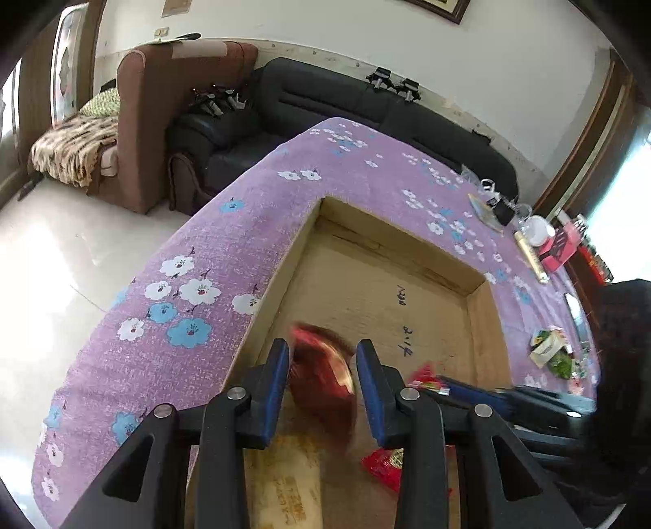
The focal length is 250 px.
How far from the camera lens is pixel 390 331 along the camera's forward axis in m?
0.195

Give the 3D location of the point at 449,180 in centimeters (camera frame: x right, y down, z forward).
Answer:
(31.9, -24.9, 53.1)

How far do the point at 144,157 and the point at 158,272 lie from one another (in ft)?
3.729

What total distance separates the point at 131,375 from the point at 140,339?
0.025 m

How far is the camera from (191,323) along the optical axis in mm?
142

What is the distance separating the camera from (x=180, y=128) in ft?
2.855

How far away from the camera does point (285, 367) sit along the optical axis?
0.101 m

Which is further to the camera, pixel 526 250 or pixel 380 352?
pixel 526 250

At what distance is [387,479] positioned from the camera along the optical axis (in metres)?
0.109

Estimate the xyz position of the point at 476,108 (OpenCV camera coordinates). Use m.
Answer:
(1.018, -1.136, 1.116)

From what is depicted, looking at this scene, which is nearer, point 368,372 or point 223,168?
point 368,372

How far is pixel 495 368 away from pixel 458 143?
4.952 feet

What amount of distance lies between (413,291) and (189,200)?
126.5 cm

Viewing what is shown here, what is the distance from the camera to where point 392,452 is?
0.119 metres

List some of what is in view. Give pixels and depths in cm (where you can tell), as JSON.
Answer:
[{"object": "blurred red foil snack packet", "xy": [321, 383]}, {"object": "shallow brown cardboard tray", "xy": [407, 285], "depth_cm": 23.5}]

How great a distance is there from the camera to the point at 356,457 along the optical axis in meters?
0.125

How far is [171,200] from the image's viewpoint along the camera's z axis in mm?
1137

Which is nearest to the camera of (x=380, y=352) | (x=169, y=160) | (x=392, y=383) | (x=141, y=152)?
(x=392, y=383)
